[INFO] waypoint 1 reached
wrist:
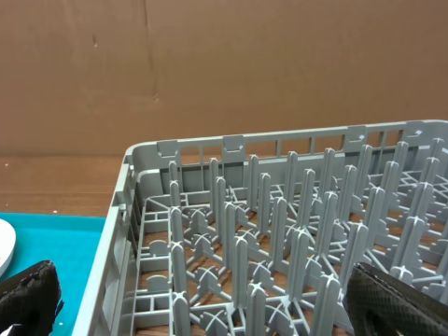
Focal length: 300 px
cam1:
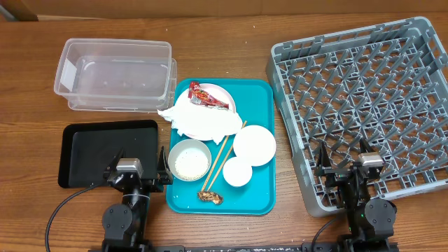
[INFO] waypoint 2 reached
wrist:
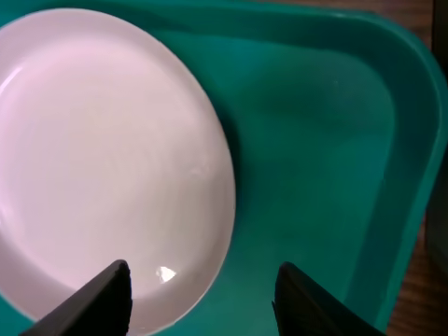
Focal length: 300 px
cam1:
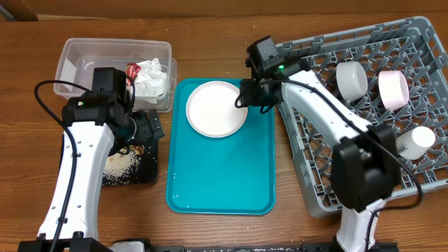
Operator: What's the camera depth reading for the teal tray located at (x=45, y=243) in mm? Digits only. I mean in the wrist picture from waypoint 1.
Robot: 378
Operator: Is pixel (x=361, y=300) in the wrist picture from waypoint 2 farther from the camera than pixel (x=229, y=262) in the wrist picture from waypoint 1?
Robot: Nope
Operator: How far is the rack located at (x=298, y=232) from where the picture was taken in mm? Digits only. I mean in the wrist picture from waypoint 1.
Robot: 257
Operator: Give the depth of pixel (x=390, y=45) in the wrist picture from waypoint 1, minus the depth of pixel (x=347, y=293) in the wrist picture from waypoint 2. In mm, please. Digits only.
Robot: 369
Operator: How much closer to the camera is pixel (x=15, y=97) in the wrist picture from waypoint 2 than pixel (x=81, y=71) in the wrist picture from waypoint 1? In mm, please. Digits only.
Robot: 380
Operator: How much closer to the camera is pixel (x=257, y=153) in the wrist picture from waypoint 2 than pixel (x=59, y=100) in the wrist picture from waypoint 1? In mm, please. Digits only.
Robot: 423
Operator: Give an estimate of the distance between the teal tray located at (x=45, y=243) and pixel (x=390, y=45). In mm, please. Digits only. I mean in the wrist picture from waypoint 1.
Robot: 620
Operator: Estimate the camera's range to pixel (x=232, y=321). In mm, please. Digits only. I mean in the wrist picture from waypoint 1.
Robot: 266
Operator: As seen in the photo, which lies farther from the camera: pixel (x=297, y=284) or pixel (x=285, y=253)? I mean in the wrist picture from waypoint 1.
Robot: pixel (x=285, y=253)
